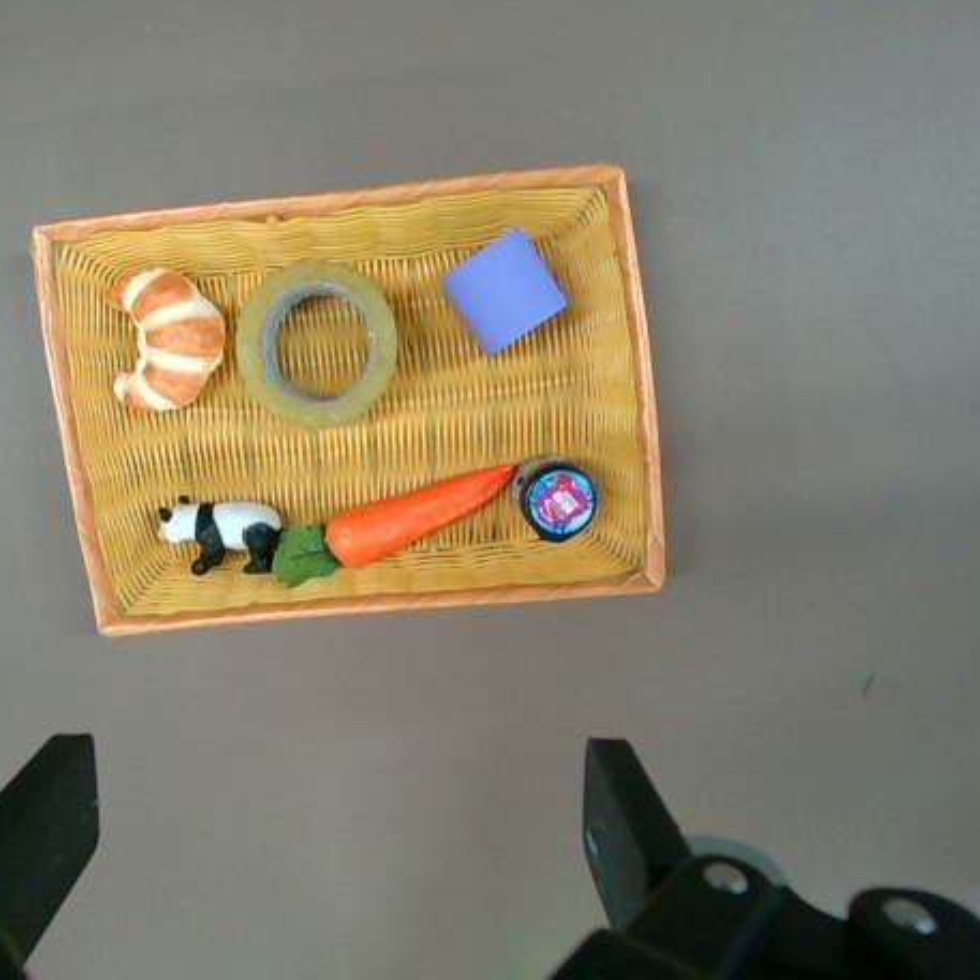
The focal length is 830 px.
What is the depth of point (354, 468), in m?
0.62
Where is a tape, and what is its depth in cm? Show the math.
Position in the image: (303, 281)
Endpoints: (317, 262), (317, 427)
Size in the image = 427 - 262 = 165 px
Actual size ~ 11.1 cm
Depth = focal length * actual size / size in the image = 830 * 11.1 / 165 = 55.8 cm
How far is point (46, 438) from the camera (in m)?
0.63
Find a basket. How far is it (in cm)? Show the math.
Position in the image: (569, 391)
Endpoints: (62, 436), (651, 374)
Size in the image = sqrt((651 - 62)**2 + (436 - 374)**2) = 592 px
Actual size ~ 39.7 cm
Depth = focal length * actual size / size in the image = 830 * 39.7 / 592 = 55.7 cm
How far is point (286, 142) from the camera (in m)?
0.60
